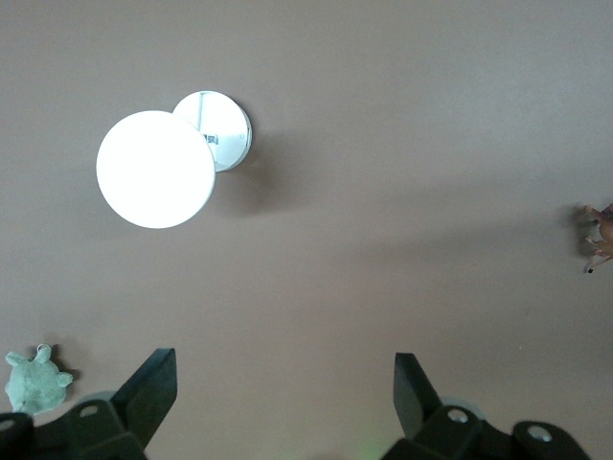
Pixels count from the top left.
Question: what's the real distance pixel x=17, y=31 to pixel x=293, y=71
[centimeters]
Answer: 41.8

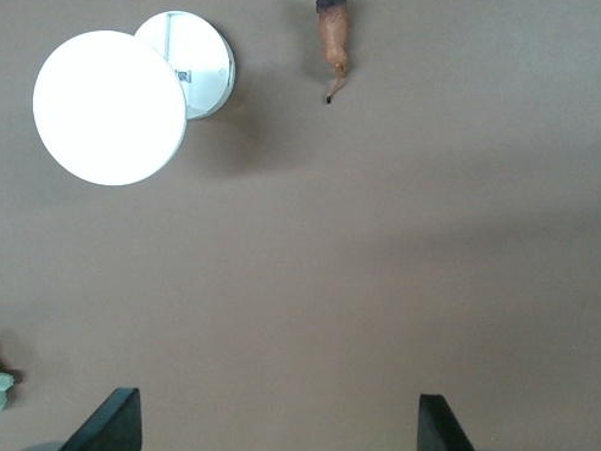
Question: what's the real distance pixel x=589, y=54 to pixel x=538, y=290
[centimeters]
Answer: 29.7

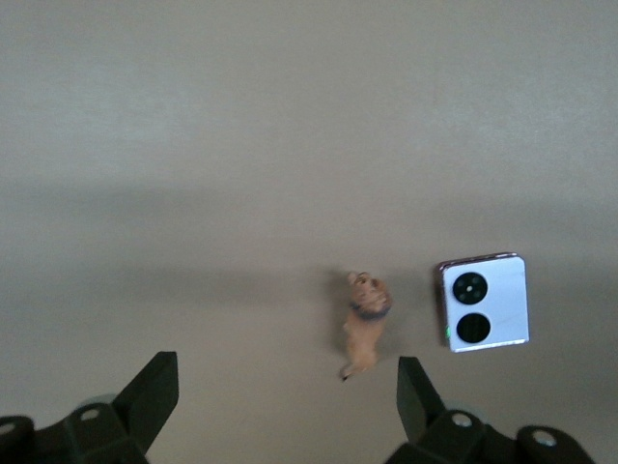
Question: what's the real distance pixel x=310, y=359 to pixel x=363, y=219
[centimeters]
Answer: 14.9

